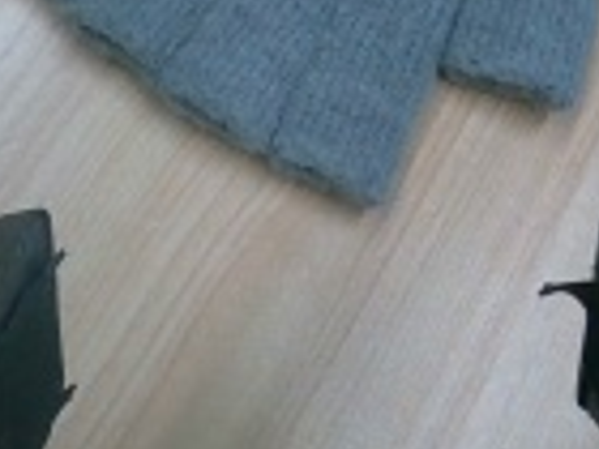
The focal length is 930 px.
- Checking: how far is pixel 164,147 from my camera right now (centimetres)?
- Around 17.9 cm
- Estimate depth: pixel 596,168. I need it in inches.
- Around 7.8 in
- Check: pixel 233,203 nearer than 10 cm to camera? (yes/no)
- No
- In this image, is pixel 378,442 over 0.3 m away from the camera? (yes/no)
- No
